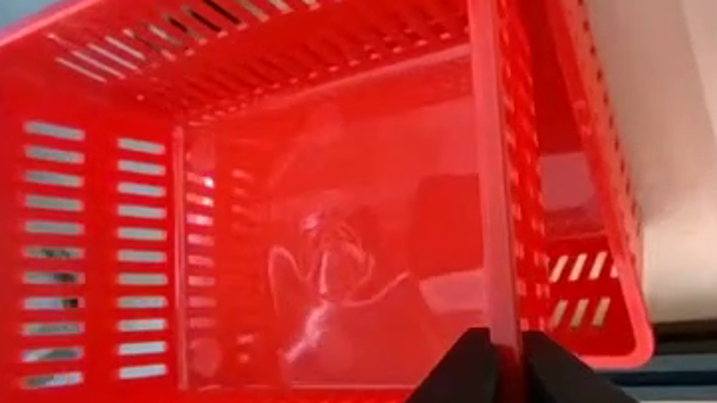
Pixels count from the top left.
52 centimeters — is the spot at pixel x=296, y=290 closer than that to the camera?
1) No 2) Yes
2
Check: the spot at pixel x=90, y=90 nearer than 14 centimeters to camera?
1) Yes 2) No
2
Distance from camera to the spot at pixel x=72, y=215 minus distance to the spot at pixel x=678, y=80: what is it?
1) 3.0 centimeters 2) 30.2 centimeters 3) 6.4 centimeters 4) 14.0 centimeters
1
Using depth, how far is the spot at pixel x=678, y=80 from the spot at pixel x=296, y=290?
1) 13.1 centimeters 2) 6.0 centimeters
1
